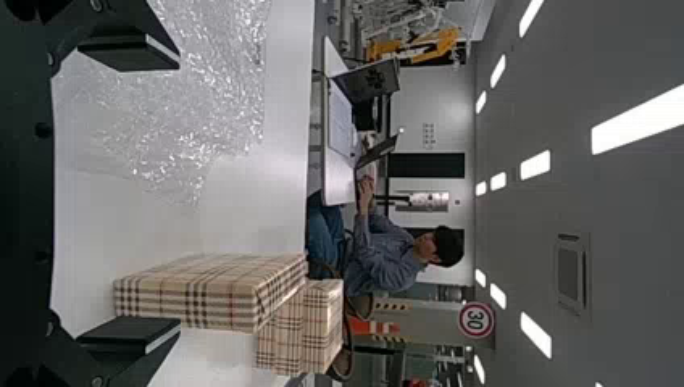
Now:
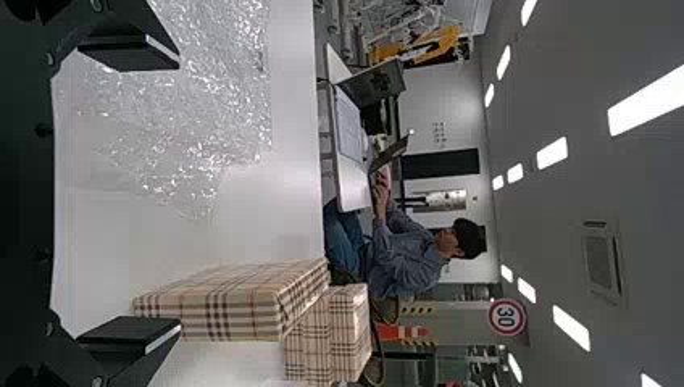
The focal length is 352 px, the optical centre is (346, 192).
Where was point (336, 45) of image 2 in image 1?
[334, 37]
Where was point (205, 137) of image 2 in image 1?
[198, 127]
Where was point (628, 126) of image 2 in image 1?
[609, 146]
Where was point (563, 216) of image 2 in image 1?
[540, 228]
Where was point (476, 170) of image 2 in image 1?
[461, 174]
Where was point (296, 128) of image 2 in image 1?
[287, 121]
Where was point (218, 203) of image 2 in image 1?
[205, 192]
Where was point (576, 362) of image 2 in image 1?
[537, 367]
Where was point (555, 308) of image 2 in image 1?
[523, 315]
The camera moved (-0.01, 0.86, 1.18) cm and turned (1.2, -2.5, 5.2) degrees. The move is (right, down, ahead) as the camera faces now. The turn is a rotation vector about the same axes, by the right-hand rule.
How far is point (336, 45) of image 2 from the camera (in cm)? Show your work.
Match in image 1: (334, 37)
Lens distortion: small
Corrected for the turn = (334, 37) rotated by (-1.2, 2.5, -5.2) degrees = (336, 47)
Disparity in y = 47 - 45 = 2 px, too small to triangulate
Depth by eye ≈ 396.4 cm
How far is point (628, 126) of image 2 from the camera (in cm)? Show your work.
Match in image 1: (609, 146)
Lens distortion: small
Corrected for the turn = (609, 146) rotated by (-1.2, 2.5, -5.2) degrees = (628, 127)
Disparity in y = 127 - 126 = 1 px, too small to triangulate
Depth by eye ≈ 294.5 cm
